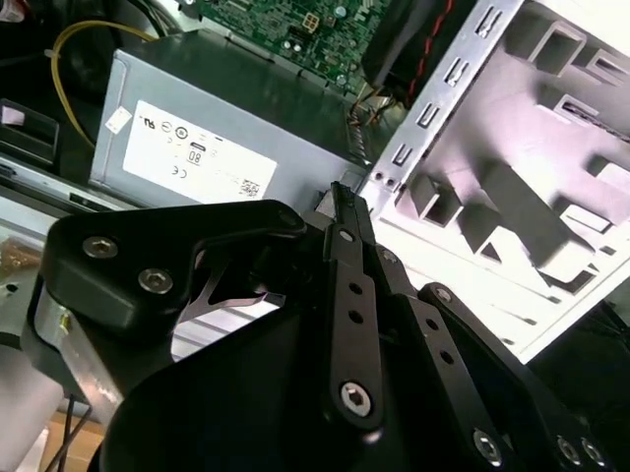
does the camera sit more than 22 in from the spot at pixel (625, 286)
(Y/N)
Y
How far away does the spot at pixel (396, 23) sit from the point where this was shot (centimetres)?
approximately 21.2 cm
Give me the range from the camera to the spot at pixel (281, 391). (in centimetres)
approximately 7.0 cm
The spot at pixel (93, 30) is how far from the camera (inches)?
approximately 12.6 in
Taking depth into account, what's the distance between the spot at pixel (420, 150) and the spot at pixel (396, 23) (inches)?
approximately 3.1 in
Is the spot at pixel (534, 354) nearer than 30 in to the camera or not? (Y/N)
Y
